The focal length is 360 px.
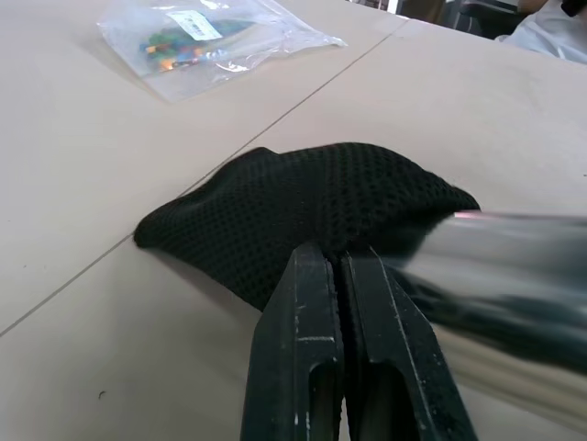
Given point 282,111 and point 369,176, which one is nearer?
point 369,176

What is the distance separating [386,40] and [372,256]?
443 mm

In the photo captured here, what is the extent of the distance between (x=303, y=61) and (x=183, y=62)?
12.1 centimetres

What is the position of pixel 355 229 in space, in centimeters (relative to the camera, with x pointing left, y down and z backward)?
(-1.5, 0.2, -8.9)

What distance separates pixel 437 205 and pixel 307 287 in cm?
5.4

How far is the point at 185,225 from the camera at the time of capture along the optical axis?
15.8 centimetres

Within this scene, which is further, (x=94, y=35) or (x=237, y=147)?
(x=94, y=35)

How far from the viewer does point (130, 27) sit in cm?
33.4

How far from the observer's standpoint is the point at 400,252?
0.093m

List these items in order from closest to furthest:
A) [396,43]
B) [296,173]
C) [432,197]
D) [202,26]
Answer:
[432,197], [296,173], [202,26], [396,43]

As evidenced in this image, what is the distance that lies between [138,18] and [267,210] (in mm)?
315

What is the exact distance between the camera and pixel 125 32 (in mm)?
332

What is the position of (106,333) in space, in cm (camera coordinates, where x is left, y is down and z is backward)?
(7.9, 4.7, -15.2)

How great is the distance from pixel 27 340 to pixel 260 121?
205 millimetres

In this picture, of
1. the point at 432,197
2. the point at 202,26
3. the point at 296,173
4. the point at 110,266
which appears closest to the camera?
the point at 432,197

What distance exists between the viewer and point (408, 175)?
0.108 m

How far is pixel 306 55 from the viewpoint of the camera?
385 millimetres

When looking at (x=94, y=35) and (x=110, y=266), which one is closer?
(x=110, y=266)

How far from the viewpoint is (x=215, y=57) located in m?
0.340

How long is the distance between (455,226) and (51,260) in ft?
0.590

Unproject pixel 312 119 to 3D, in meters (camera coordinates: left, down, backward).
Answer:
(-0.015, -0.083, -0.295)

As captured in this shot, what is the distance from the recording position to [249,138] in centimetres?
26.8

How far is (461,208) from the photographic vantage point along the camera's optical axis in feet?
0.348
